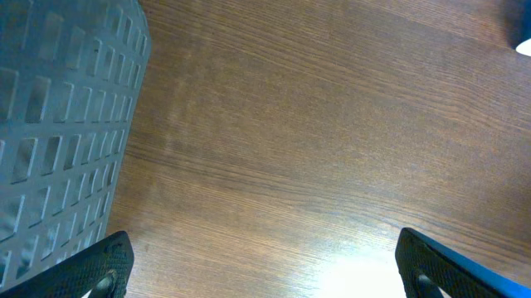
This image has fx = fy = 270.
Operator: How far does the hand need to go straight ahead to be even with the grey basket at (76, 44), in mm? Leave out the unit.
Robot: 116
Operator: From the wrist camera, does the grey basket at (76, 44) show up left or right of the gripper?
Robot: left
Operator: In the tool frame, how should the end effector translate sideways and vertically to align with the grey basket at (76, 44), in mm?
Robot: left 123; up 57
